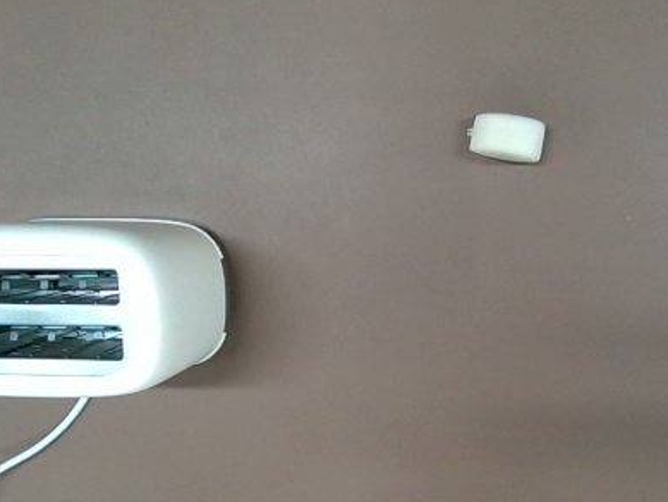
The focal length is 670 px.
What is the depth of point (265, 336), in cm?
64.9
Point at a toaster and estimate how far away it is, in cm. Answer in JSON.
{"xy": [50, 308], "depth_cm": 51.0}
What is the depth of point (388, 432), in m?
0.66
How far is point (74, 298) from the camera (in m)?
0.53
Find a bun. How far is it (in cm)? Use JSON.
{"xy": [507, 138], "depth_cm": 57.5}
